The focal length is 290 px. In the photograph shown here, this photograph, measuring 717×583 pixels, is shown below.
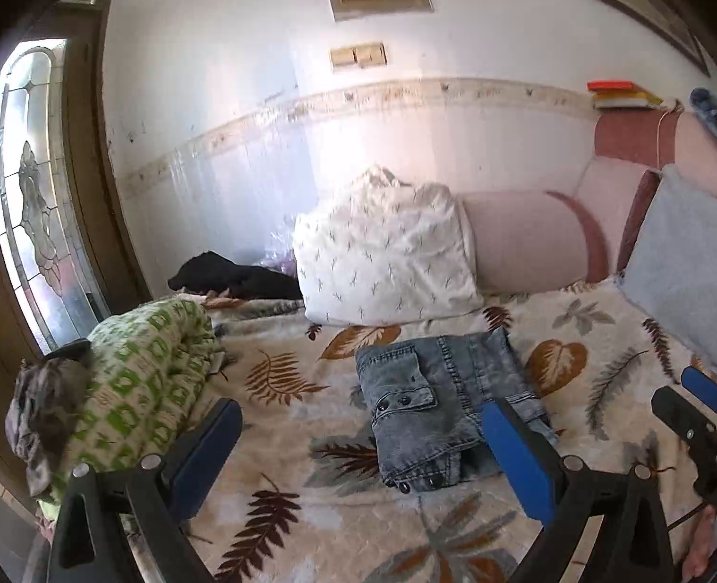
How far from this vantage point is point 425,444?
0.242 meters

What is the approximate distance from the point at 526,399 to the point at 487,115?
0.840 metres

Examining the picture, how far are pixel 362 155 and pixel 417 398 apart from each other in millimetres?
755

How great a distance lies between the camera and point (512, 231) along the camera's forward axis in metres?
0.623

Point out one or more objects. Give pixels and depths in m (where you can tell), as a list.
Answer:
- grey cushion (687, 274)
- grey-blue denim pants (441, 407): 0.294 m
- leaf-print blanket (318, 534): 0.219 m
- pink bolster (526, 241): 0.614 m
- green-patterned rolled blanket (143, 383): 0.305 m
- white pillow (389, 260): 0.564 m

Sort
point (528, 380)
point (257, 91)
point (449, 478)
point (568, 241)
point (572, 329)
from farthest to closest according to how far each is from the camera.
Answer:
point (257, 91)
point (568, 241)
point (572, 329)
point (528, 380)
point (449, 478)

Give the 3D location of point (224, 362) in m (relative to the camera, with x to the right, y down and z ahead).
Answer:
(-0.274, 0.139, 0.532)

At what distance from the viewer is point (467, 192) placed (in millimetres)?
832

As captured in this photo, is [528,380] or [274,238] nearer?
[528,380]

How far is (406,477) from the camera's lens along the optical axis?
23.8 centimetres

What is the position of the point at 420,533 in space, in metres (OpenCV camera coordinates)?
(0.062, 0.239, 0.209)

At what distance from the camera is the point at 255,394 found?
436mm

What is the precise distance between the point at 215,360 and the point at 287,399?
0.715 feet

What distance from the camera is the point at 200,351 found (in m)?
0.495

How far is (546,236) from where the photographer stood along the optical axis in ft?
1.992

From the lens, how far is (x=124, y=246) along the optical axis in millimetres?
885

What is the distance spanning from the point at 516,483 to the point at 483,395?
0.266m

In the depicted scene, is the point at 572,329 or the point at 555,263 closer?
the point at 572,329
